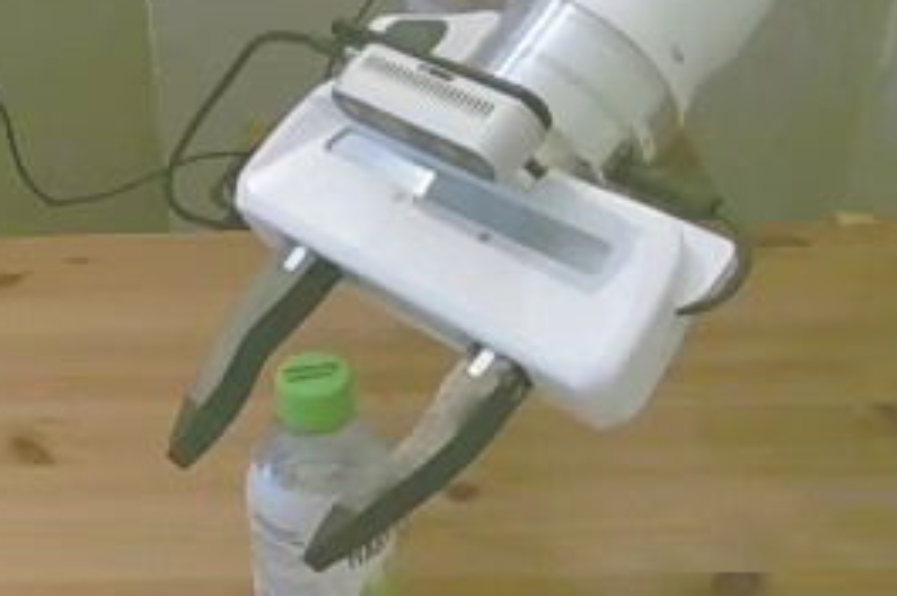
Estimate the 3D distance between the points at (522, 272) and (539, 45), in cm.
8.9
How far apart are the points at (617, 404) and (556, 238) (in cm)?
6.6
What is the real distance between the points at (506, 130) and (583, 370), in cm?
10.7
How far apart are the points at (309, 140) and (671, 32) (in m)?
0.15
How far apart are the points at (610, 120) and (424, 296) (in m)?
0.10
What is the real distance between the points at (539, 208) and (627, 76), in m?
0.06
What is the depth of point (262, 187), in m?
0.56
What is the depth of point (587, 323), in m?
0.46
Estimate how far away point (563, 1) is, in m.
0.50
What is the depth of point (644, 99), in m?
0.50
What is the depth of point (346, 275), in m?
0.55
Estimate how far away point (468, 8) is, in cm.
57.9
